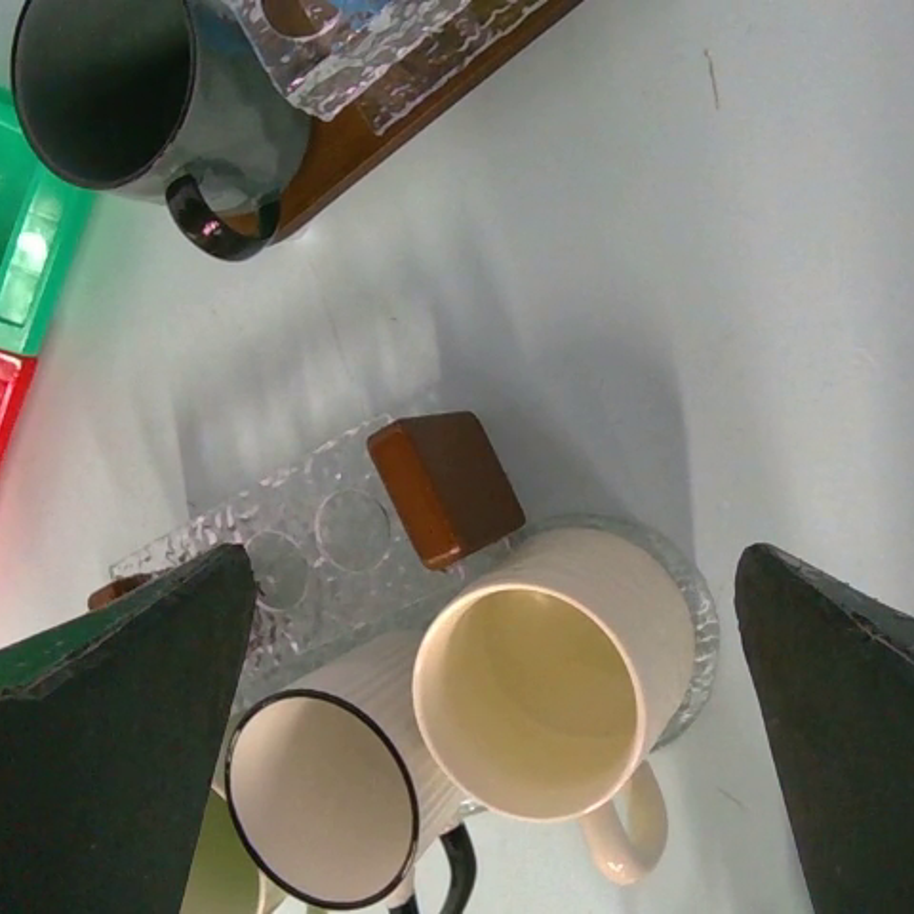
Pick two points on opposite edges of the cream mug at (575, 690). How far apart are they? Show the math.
Actual size ≈ 11.7 cm
Opposite edges: (503, 814), (652, 559)
Apparent size = sqrt((652 - 503)^2 + (814 - 559)^2) = 295 px
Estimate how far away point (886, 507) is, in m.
0.33
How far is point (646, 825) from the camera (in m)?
0.33
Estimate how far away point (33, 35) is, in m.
0.32
